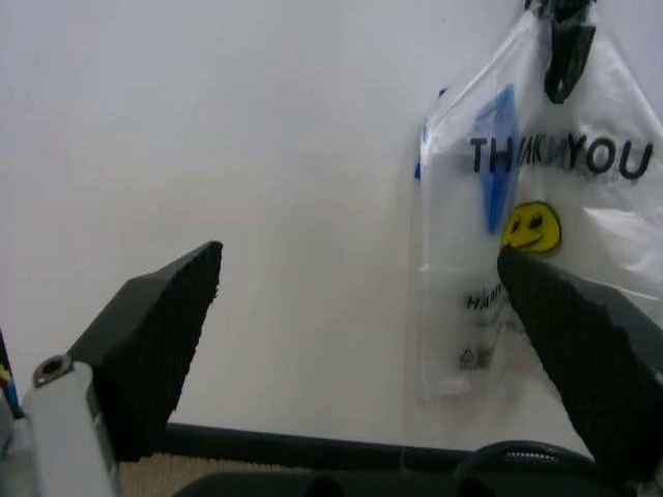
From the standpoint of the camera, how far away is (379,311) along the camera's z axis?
0.512 metres

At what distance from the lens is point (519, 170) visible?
0.414m

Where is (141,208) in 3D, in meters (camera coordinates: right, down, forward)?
(-0.268, -0.045, 0.476)

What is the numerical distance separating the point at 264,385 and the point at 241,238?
0.192 metres

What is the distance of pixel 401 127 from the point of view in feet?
1.451

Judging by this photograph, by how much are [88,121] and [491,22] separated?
52.5 centimetres

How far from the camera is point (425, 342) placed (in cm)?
45.0

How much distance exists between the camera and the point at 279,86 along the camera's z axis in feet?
1.413

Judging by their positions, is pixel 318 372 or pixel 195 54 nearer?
pixel 195 54

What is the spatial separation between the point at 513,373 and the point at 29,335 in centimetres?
77.2

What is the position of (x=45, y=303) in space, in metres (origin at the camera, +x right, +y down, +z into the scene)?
(-0.443, 0.062, 0.519)

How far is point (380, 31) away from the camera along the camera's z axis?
41.3 centimetres

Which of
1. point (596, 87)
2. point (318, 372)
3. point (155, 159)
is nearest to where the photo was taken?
point (596, 87)

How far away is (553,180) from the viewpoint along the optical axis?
0.423 m

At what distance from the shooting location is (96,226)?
0.483 metres

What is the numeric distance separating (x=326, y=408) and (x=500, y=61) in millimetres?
450

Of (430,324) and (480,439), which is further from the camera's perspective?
(480,439)

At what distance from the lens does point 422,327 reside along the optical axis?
44.5 cm

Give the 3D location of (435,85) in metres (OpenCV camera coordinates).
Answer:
(0.133, -0.158, 0.428)

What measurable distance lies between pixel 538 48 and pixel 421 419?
0.435 m

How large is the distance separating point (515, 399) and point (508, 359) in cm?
6.6

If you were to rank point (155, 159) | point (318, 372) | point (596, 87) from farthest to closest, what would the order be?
point (318, 372), point (155, 159), point (596, 87)

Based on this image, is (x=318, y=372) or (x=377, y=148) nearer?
(x=377, y=148)
